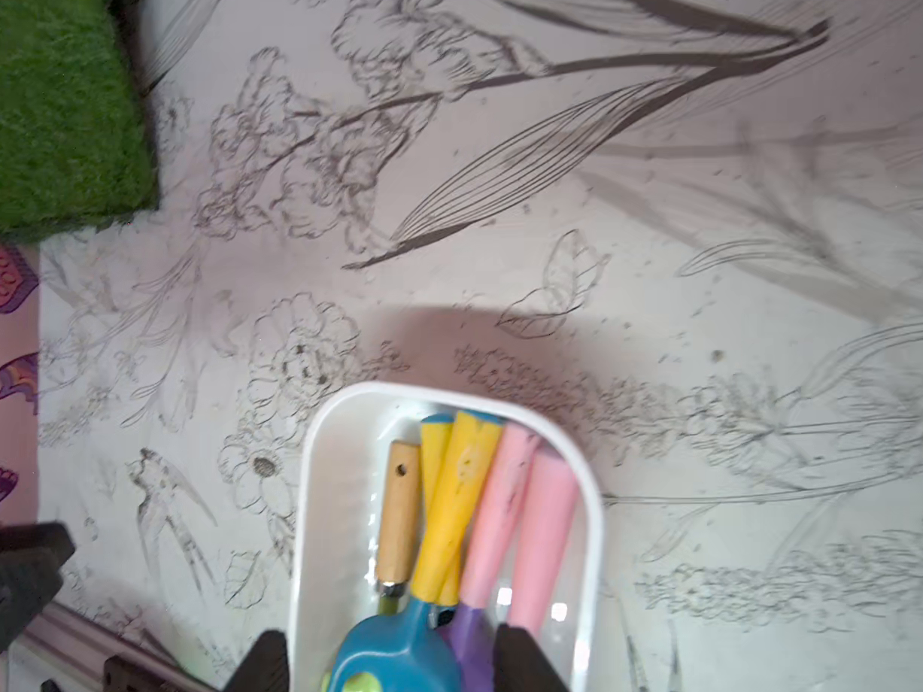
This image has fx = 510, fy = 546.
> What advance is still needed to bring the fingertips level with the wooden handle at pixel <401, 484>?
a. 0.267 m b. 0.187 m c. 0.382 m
b. 0.187 m
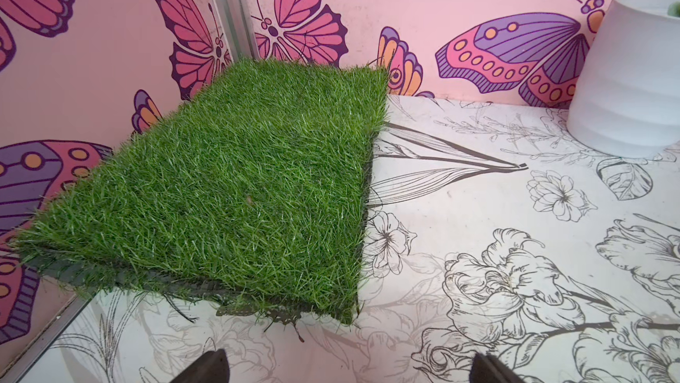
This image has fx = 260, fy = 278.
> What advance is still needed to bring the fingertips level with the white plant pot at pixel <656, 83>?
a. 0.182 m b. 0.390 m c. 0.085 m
a. 0.182 m
